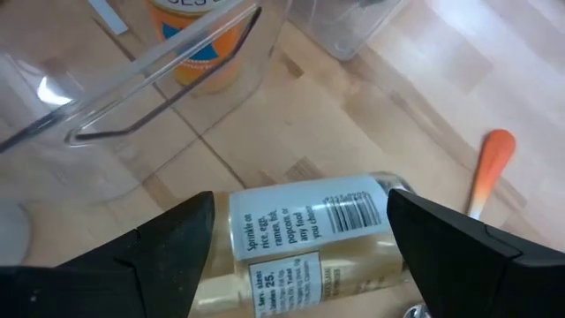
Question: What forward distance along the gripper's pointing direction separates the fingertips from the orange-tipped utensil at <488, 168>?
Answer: 9.8 centimetres.

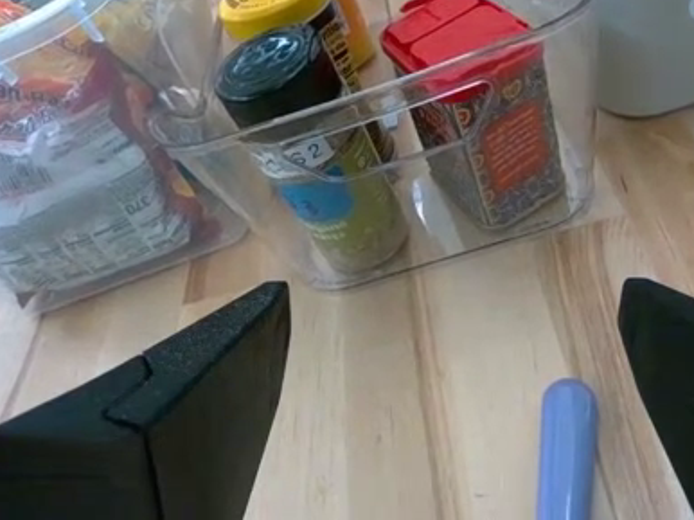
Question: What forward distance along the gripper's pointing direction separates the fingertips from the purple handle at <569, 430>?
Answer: 6.2 centimetres.

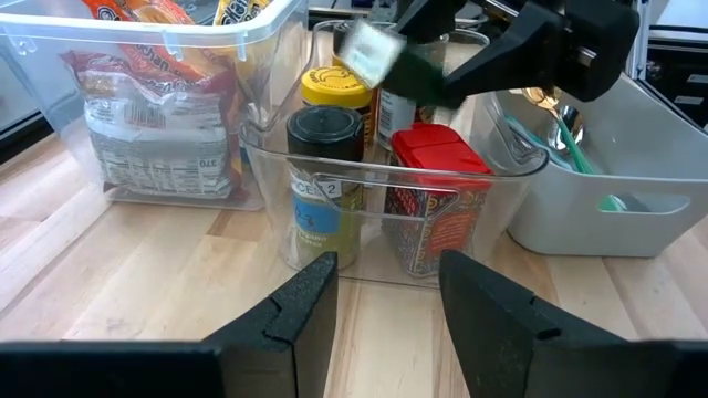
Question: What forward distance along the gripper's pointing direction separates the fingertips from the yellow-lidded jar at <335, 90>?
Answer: 14.7 centimetres.

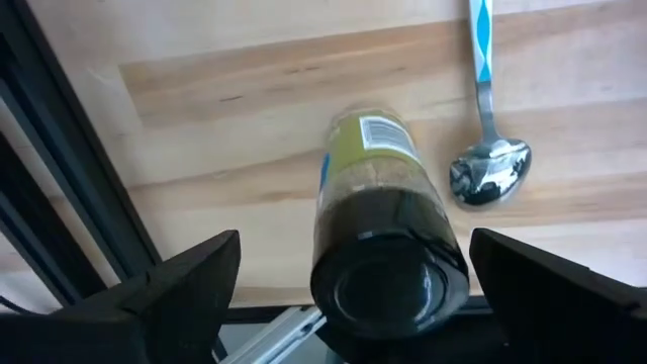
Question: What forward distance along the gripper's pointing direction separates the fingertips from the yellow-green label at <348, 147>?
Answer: 3.5 centimetres.

